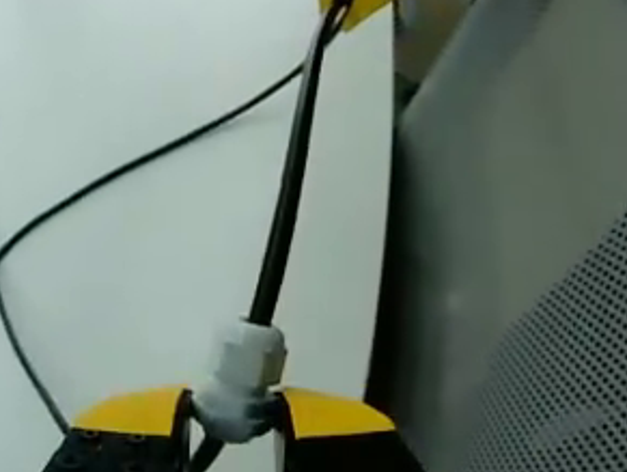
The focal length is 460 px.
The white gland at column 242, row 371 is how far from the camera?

approx. 113 mm

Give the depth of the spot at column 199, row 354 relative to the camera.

approx. 281 mm

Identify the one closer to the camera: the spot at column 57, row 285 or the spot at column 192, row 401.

the spot at column 192, row 401

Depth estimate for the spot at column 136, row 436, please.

approx. 82 mm

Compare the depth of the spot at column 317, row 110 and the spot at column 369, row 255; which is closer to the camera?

the spot at column 369, row 255

